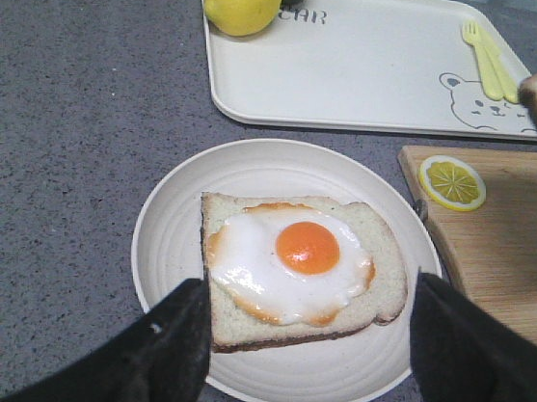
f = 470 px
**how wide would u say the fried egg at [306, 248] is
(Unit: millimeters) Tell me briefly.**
About 88 mm.

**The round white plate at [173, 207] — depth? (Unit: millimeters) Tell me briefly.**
Looks like 318 mm.

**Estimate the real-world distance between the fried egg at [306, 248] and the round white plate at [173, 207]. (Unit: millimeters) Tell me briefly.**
~95 mm

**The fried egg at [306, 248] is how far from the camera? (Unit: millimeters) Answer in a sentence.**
The fried egg at [306, 248] sits about 300 mm away.

